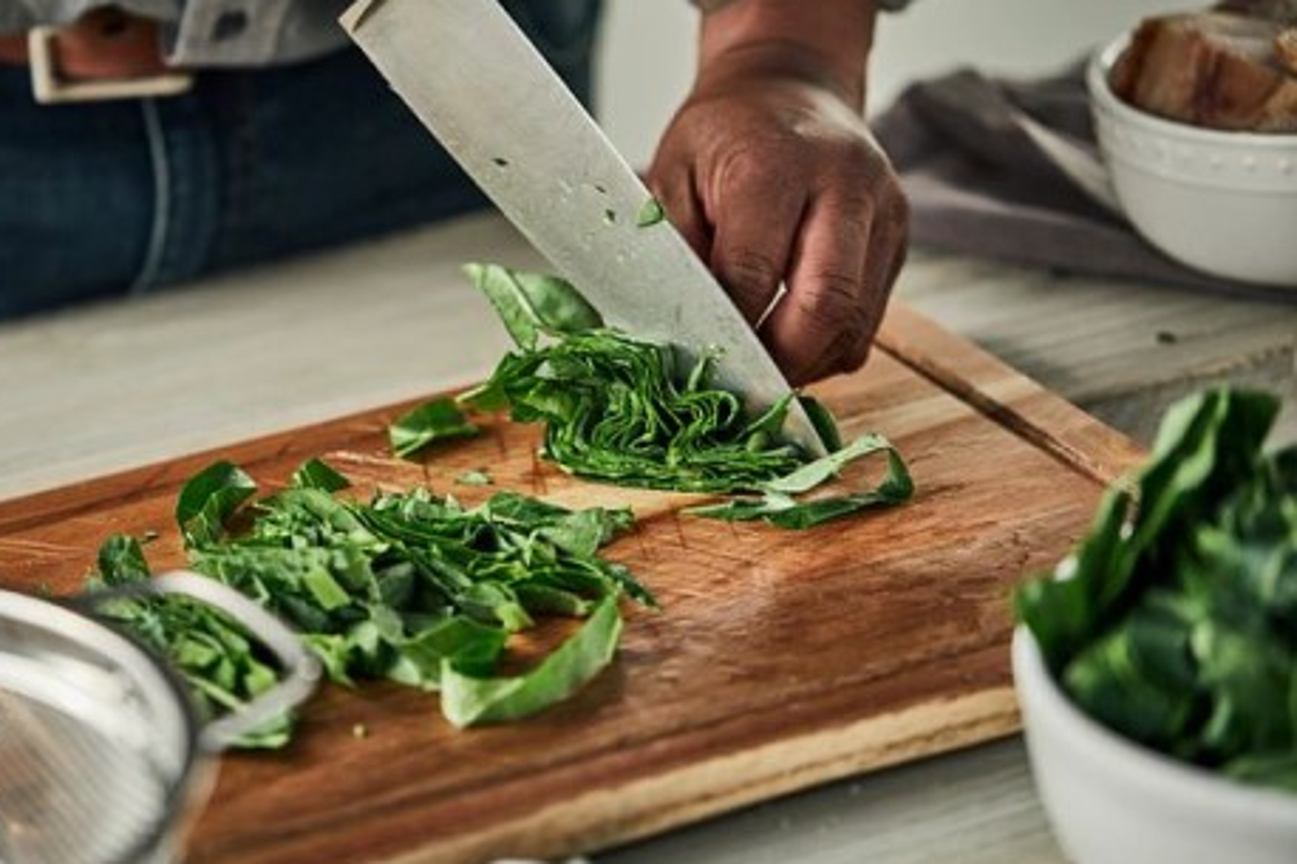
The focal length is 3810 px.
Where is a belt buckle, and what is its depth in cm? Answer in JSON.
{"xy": [92, 86], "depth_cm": 145.6}
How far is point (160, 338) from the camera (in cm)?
144.9
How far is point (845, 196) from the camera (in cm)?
128.7
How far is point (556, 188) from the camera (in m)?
1.254
